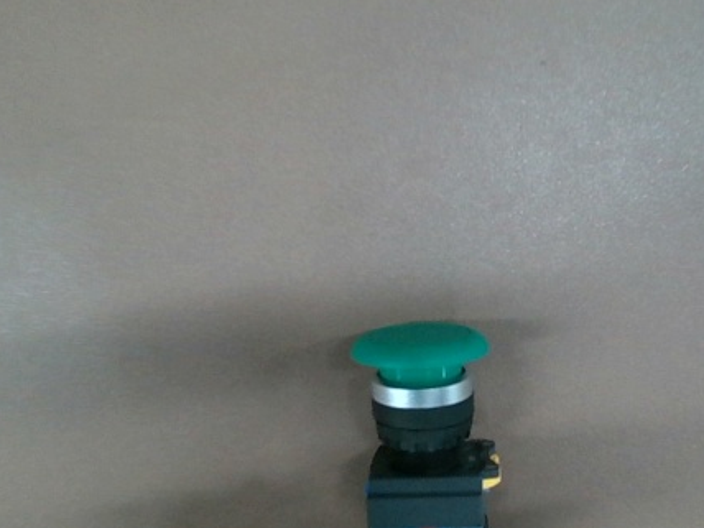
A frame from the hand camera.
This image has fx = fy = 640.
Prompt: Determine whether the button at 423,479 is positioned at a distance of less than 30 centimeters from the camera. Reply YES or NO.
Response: YES

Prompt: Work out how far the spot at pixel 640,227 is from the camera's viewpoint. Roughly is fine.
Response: 18 centimeters

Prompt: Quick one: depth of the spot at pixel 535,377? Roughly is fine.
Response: 19 centimeters

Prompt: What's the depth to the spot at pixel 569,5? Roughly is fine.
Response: 19 centimeters

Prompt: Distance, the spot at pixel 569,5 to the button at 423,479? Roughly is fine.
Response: 14 centimeters

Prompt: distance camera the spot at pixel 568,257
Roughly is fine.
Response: 19 centimeters

